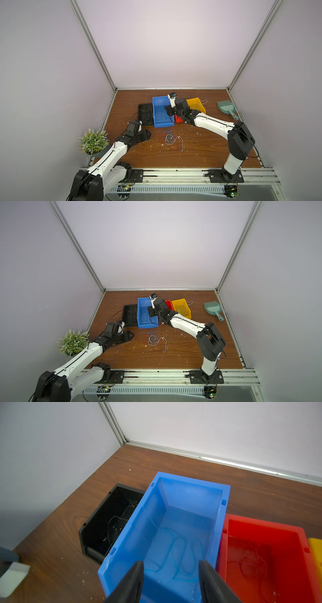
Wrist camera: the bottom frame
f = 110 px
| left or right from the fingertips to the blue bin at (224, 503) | right |
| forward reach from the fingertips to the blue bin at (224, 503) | 11.9 cm |
